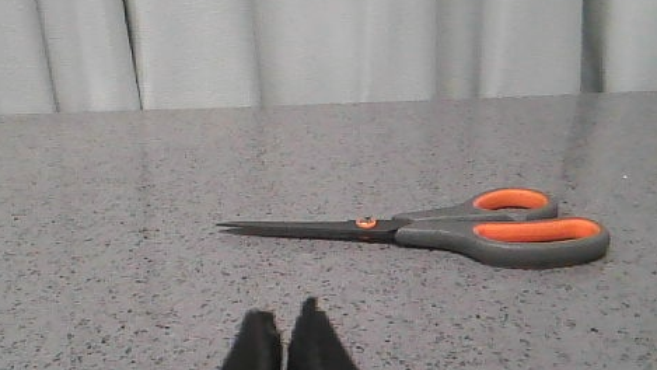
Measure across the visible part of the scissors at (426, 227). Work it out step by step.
Real size ≈ 19.9 cm
Edges: (226, 227), (603, 227)
Apparent size = 603 - 226 = 377 px
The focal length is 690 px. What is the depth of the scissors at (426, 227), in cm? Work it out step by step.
Distance from the camera = focal length × real size / apparent size = 690 × 19.9 / 377 = 36.4 cm
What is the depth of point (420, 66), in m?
0.614
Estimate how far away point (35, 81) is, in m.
0.596
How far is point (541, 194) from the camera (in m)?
0.401
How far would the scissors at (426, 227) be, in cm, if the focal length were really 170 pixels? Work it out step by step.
Distance from the camera = focal length × real size / apparent size = 170 × 19.9 / 377 = 9.0 cm
